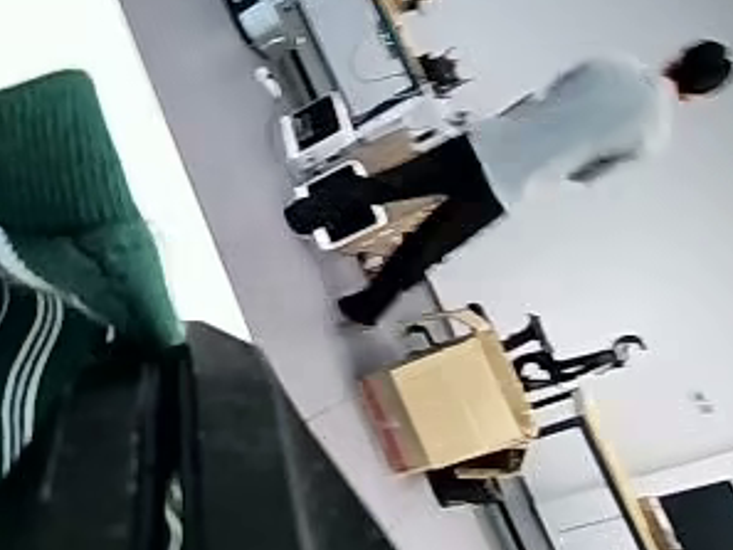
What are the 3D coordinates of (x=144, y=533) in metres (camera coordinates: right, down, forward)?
(-0.018, 0.022, 0.061)

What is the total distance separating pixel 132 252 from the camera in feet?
0.24

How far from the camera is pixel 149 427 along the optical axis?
0.07 m

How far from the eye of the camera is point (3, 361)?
0.10 m

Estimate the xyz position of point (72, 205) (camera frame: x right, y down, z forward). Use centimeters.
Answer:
(-2.9, -0.7, 7.1)

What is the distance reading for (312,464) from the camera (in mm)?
67

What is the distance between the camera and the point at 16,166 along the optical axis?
0.07 meters

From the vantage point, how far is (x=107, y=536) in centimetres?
5.9

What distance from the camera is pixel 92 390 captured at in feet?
0.23

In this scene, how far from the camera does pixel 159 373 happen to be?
0.243 feet

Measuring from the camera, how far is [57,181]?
71 millimetres

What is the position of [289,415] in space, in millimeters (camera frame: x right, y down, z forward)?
(-7, 13, 71)
